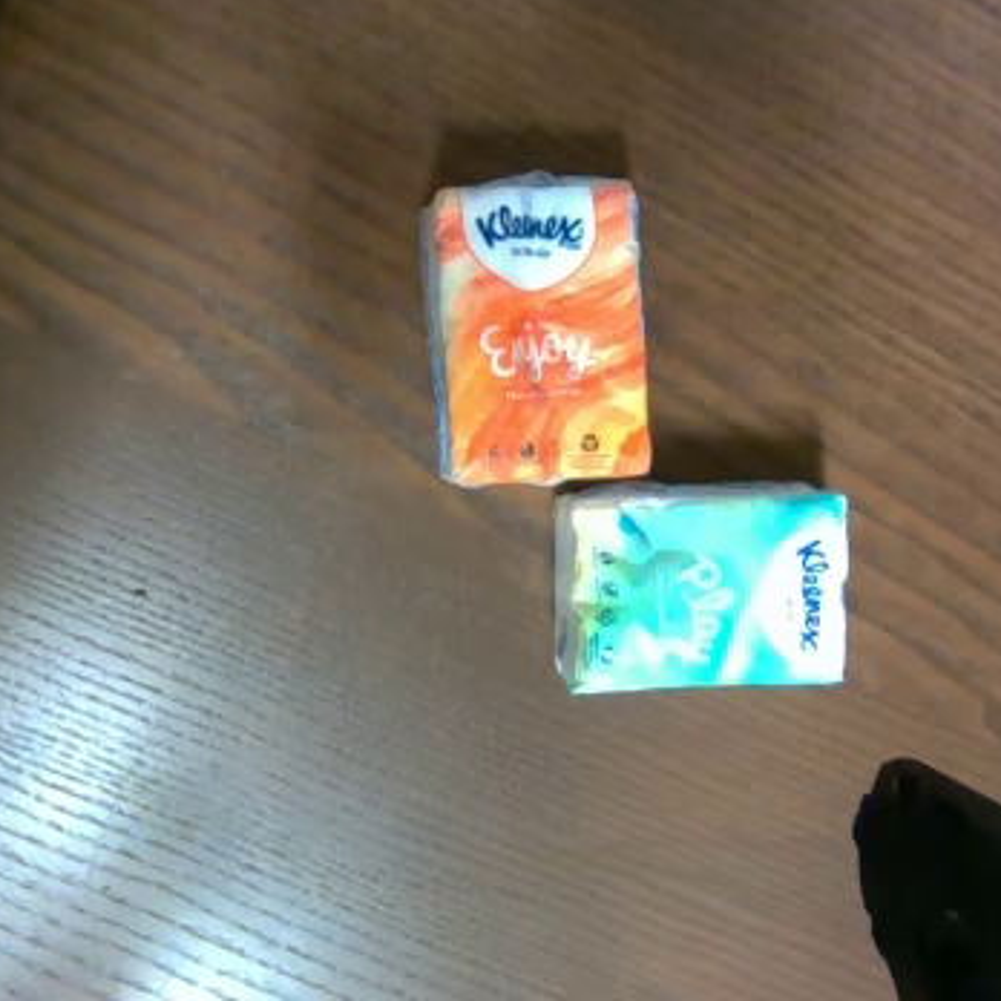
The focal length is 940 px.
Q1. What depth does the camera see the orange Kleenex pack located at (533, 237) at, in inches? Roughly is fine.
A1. 9 inches.

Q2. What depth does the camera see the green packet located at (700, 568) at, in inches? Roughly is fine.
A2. 9 inches.

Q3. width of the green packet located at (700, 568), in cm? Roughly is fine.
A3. 5 centimeters.

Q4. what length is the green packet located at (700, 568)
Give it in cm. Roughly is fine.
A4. 7 centimeters.

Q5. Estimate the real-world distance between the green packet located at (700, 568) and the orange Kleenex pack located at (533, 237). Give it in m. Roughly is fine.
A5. 0.09 meters.

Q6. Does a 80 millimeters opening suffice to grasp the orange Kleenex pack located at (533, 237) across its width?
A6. Yes.

